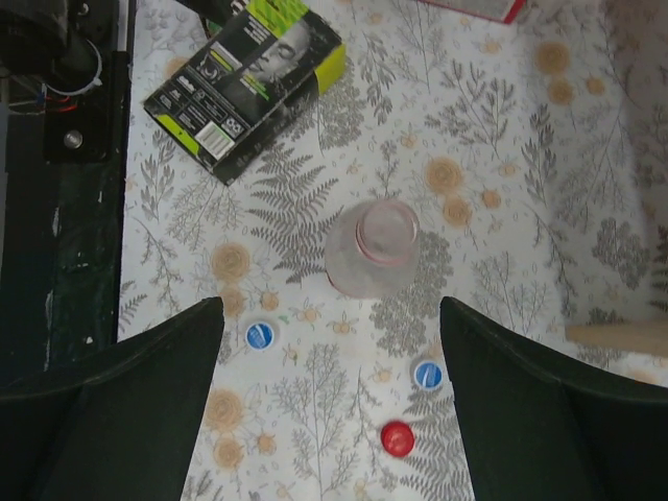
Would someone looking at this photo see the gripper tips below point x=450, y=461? No
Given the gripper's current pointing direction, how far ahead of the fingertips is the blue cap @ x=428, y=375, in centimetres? 8.3
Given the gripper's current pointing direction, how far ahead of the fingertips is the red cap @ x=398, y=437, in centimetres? 3.7
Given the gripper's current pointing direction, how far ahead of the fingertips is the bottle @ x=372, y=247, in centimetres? 5.3
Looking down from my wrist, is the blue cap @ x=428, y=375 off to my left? No
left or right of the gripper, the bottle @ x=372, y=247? right
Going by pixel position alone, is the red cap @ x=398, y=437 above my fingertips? No
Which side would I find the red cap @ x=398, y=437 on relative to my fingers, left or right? right
